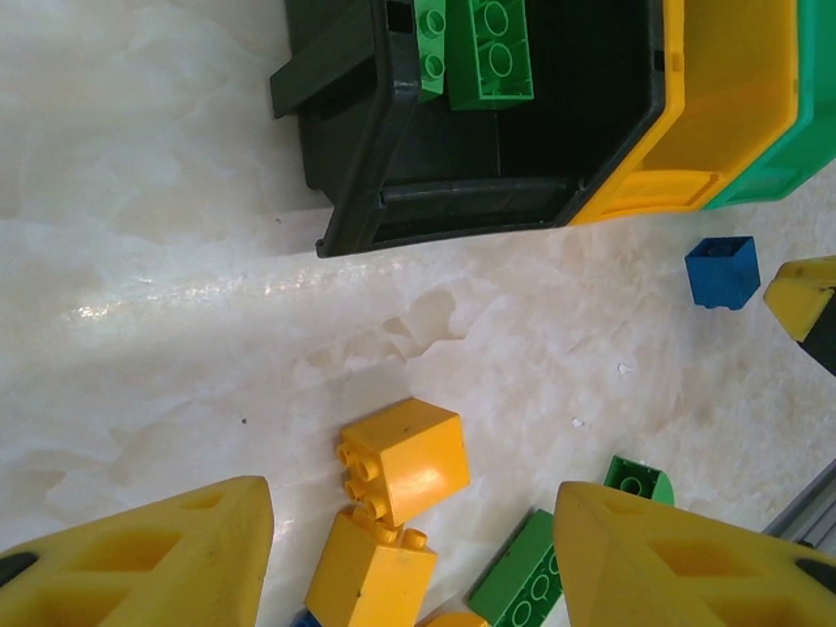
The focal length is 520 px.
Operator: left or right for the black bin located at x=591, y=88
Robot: right
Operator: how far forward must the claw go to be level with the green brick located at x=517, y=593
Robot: 9.5 centimetres
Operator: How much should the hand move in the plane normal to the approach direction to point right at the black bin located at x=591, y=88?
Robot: 6.9 centimetres right and 6.5 centimetres up
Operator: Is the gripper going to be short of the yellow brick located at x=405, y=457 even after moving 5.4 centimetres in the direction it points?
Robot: yes
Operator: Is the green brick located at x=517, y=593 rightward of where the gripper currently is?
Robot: yes
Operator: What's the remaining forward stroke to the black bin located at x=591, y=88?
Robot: 15.1 centimetres
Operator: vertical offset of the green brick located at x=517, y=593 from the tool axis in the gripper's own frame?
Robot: 15.7 centimetres down
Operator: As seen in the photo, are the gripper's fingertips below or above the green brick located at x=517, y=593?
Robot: above
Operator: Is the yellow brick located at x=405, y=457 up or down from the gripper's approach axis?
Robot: down
